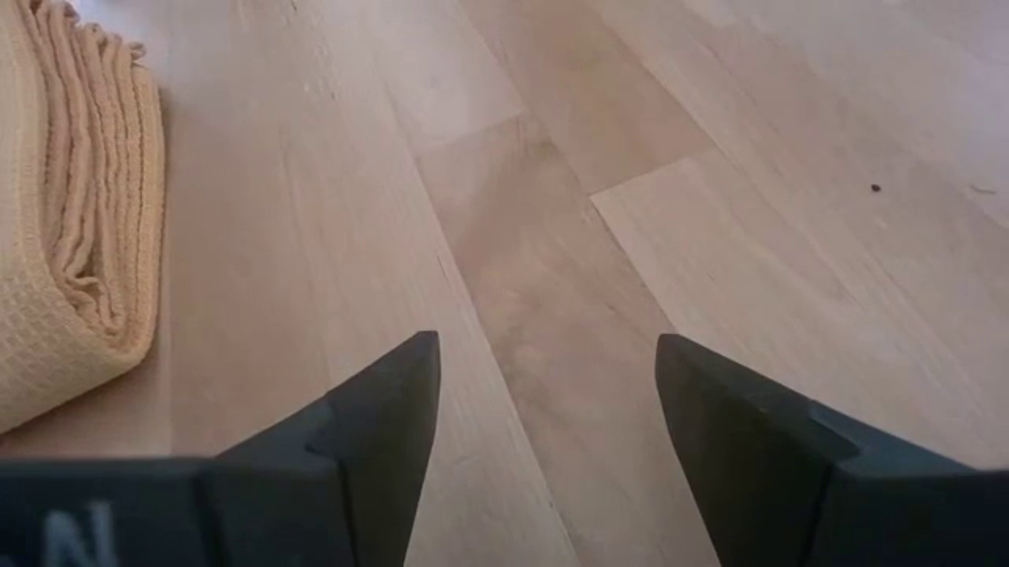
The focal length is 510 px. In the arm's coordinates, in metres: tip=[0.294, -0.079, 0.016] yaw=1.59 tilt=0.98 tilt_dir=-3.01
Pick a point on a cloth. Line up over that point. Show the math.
Cloth: at (82, 139)
Going straight down, the gripper lands at: (568, 416)
Offset right in the picture ≈ -0.160 m
Offset up in the picture ≈ 0.094 m
Picture right, in the arm's axes = (cos(yaw), sin(yaw)) = (cos(1.59), sin(1.59)) = (-0.019, 1.000)
Picture up, in the arm's axes = (-sin(yaw), cos(yaw)) = (-1.000, -0.019)
Move = offset right · picture right + offset up · picture up = -0.160 · (-0.019, 1.000) + 0.094 · (-1.000, -0.019) = (-0.091, -0.162) m
Goal = tip + move = (0.294, -0.079) + (-0.091, -0.162) = (0.203, -0.241) m
Length of the move = √((-0.091)² + (-0.162)²) = 0.186 m
Lined up already (within 0.02 m)? 0.186 ≥ 0.02, so no
